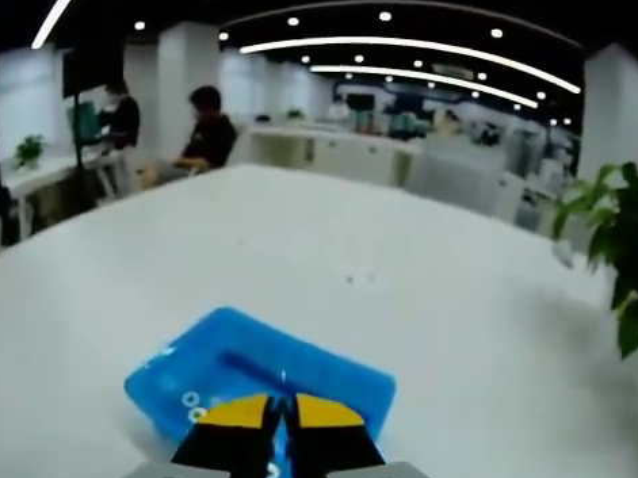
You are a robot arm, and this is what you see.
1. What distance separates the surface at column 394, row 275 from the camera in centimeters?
About 43.1 cm.
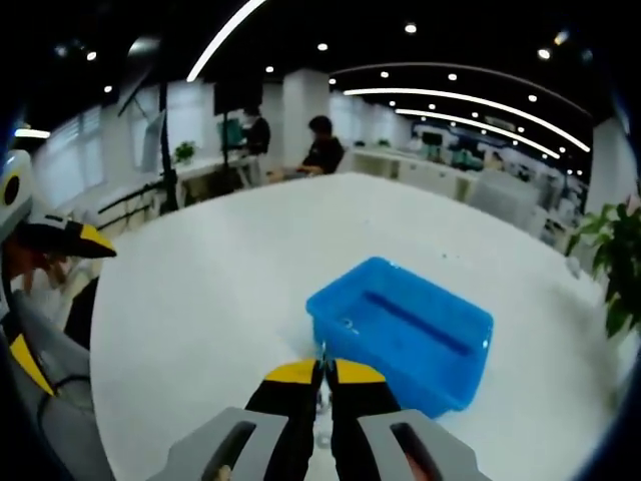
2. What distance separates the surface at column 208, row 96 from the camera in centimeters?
About 275.0 cm.
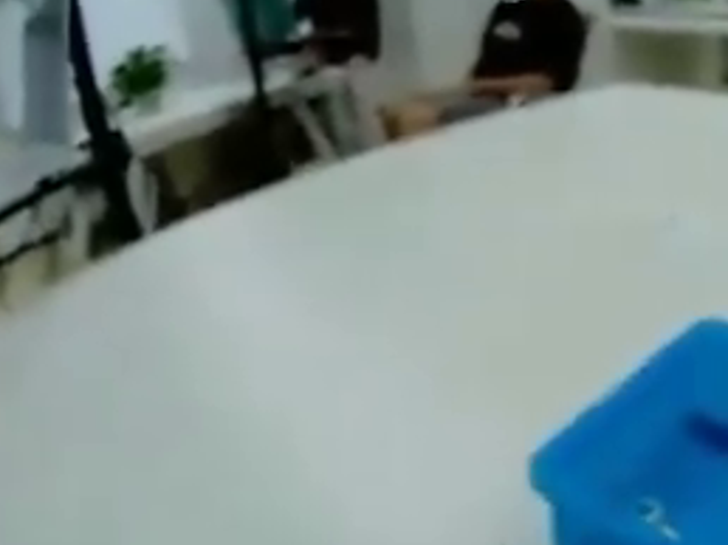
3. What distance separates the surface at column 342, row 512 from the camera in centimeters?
About 25.6 cm.
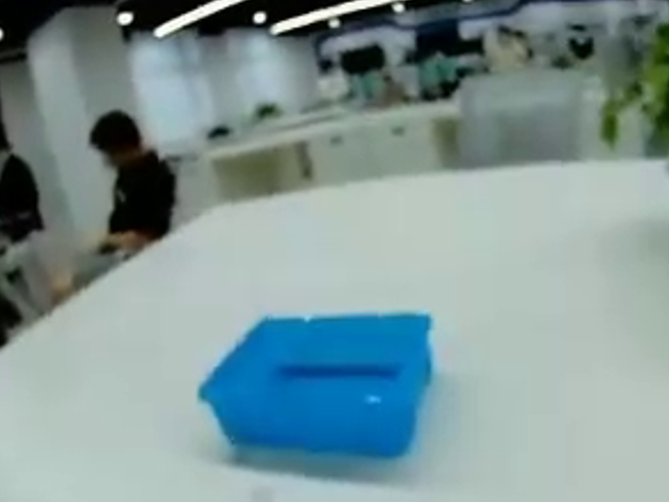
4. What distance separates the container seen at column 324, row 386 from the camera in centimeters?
About 42.0 cm.
